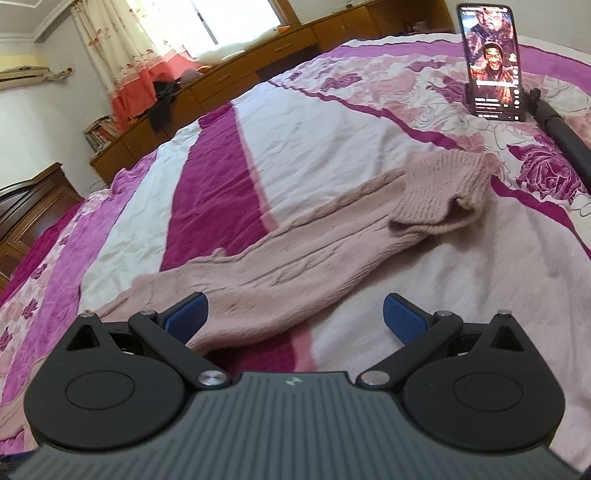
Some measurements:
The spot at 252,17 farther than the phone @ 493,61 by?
About 193.1 centimeters.
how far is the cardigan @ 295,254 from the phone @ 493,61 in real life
About 31.2 centimeters.
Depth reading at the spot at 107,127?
About 210.9 centimeters.
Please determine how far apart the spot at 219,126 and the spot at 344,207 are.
About 81.0 centimeters.
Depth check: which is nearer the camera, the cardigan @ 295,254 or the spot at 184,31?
The cardigan @ 295,254.
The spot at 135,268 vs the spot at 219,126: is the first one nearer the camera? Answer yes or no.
Yes.
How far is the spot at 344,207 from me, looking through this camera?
About 25.2 centimeters.
